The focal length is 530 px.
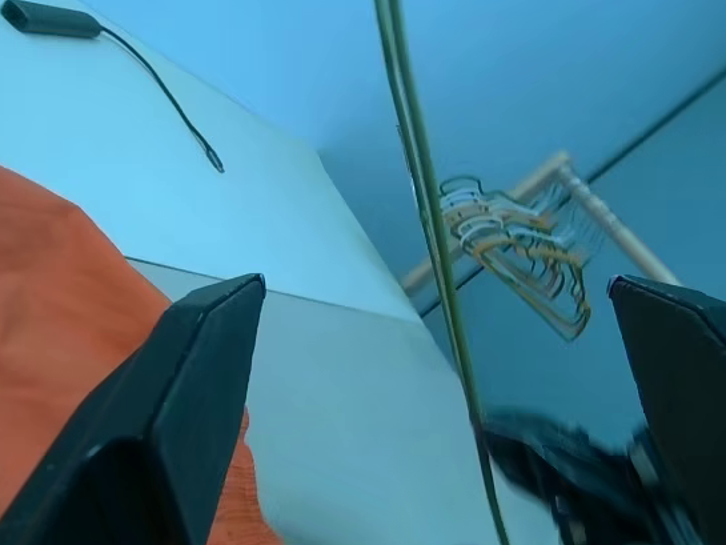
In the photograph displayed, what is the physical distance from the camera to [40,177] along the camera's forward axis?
1.135 ft

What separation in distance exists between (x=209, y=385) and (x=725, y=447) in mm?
72

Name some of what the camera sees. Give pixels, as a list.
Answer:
- wire [422, 212]

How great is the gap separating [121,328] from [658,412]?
0.248 metres

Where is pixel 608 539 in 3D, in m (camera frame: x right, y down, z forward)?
(0.101, 0.110, 0.211)

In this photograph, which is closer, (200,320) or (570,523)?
(200,320)

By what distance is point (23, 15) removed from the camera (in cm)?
44.4

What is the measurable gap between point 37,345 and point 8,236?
5.1 centimetres

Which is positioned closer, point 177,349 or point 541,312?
point 177,349

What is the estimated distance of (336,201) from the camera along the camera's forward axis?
0.887 m

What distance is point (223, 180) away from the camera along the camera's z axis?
57.2 centimetres

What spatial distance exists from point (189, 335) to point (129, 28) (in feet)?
2.168

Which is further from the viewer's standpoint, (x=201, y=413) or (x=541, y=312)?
(x=541, y=312)

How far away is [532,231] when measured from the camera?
2.583 feet

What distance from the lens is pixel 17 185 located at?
244 millimetres

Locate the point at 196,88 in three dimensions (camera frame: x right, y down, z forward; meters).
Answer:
(-0.222, -0.247, 0.704)

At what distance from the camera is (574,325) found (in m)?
0.865

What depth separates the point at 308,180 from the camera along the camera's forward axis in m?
0.838
